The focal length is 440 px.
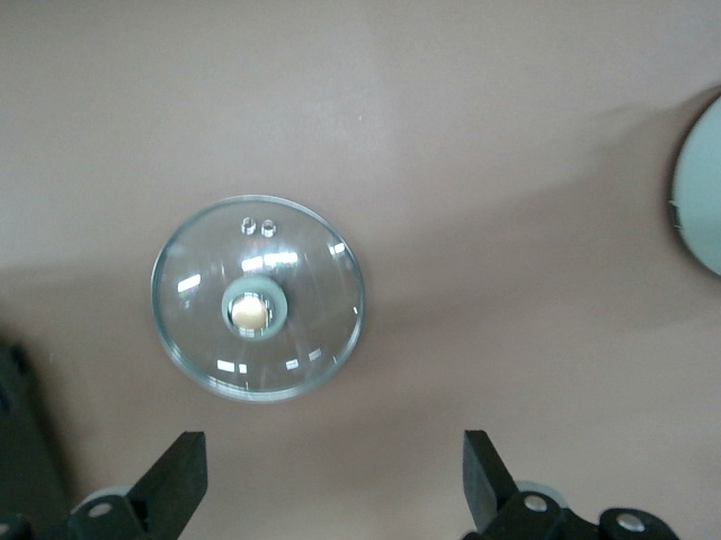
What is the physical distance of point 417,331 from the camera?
1.713 ft

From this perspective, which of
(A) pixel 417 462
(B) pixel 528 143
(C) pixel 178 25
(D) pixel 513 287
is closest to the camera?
(C) pixel 178 25

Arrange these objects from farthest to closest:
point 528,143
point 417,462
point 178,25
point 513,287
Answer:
point 417,462
point 513,287
point 528,143
point 178,25

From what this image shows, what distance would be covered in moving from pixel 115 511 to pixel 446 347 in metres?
0.456

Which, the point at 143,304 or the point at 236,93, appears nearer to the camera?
the point at 236,93

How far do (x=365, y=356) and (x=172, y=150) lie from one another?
1.032 ft

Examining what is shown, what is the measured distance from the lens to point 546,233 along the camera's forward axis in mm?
510

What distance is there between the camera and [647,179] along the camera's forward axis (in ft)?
1.659

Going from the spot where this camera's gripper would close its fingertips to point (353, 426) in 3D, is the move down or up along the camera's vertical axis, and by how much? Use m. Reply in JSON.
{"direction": "down", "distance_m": 0.126}

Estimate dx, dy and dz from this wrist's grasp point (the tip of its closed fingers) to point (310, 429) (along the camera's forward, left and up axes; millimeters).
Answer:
(373, 56, -128)

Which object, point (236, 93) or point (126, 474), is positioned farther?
point (126, 474)

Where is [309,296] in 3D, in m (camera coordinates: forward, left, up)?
(0.504, 0.063, -0.025)

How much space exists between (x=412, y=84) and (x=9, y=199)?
17.60 inches

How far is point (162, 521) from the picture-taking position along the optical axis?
11.9 cm

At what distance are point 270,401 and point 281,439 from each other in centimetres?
5.3

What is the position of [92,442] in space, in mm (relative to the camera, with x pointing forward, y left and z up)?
(521, 326, -202)

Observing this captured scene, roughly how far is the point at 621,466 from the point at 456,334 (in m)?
0.301

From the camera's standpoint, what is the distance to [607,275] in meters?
0.525

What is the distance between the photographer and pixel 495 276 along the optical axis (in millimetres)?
515

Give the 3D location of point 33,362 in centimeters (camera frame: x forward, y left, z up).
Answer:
(49.6, 38.0, -10.1)

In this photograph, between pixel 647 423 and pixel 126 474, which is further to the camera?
pixel 647 423

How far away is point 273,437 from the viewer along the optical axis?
21.07 inches

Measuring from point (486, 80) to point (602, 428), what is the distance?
0.459 meters

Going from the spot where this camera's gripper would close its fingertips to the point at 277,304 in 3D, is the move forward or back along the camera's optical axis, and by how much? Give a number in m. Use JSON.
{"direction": "forward", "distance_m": 0.311}

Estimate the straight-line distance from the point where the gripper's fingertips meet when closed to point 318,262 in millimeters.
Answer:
345

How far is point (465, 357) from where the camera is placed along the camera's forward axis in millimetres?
533

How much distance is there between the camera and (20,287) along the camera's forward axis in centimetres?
47.9
